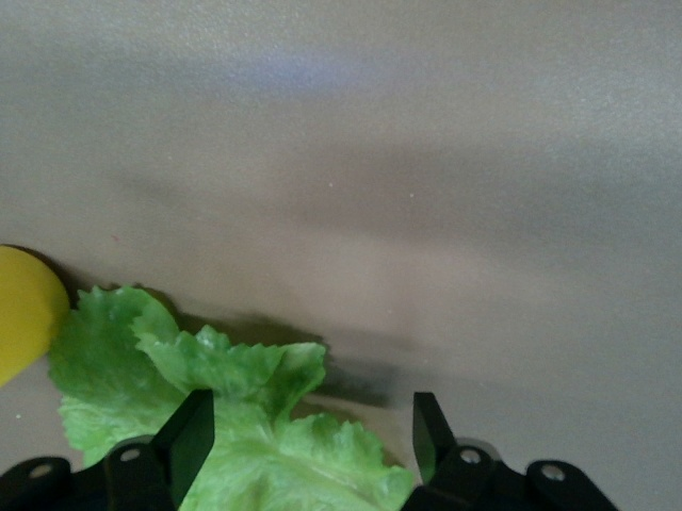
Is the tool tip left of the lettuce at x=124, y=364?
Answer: no
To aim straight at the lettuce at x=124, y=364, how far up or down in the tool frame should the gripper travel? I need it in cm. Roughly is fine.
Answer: up by 2cm
